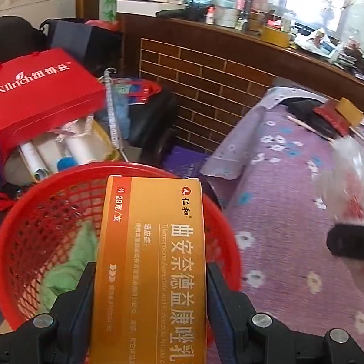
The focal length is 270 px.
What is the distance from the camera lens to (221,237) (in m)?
0.238

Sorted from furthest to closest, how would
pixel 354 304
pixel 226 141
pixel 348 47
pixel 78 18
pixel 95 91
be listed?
pixel 78 18 → pixel 348 47 → pixel 95 91 → pixel 226 141 → pixel 354 304

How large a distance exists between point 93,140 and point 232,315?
71.7cm

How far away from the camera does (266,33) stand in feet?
2.646

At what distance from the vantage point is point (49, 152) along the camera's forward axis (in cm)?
68.2

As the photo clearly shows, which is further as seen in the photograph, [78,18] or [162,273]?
[78,18]

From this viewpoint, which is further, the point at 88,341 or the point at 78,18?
the point at 78,18

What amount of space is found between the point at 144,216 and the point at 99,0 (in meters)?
1.434

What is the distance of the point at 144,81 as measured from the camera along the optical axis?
1.027m

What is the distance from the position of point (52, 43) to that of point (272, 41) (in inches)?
32.34

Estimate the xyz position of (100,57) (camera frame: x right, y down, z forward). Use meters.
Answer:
(-0.331, -0.533, 1.011)

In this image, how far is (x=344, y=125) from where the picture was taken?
475 millimetres

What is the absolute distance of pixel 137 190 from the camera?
0.123 meters

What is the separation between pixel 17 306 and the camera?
0.501 feet

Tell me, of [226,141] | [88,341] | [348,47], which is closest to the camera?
[88,341]

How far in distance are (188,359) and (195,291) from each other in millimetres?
28

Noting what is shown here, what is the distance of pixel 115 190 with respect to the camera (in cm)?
12.1

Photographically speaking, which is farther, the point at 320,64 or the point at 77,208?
the point at 320,64

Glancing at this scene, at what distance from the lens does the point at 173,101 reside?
3.520ft

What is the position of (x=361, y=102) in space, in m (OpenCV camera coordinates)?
(0.673, -0.303, 0.798)

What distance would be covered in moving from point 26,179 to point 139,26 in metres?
0.792

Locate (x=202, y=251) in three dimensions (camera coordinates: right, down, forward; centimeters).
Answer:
(0.9, 3.0, 11.2)

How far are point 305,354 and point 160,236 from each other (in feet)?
0.246
